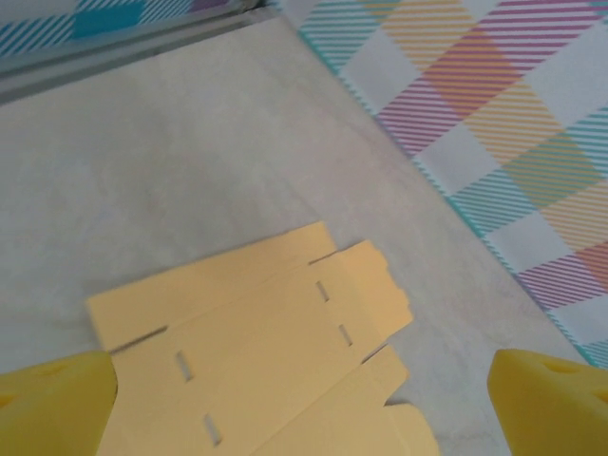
how far away is the spot at pixel (x=163, y=433) from the camera in this shot
Measure in metres. Format: JSON
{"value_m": 0.231}

I'd like the distance from the camera to the spot at pixel (x=166, y=56). Measure in metres. Format: JSON
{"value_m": 0.368}

Depth estimate for the spot at pixel (x=381, y=42), please. Measure in metres. Format: JSON
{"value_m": 0.515}

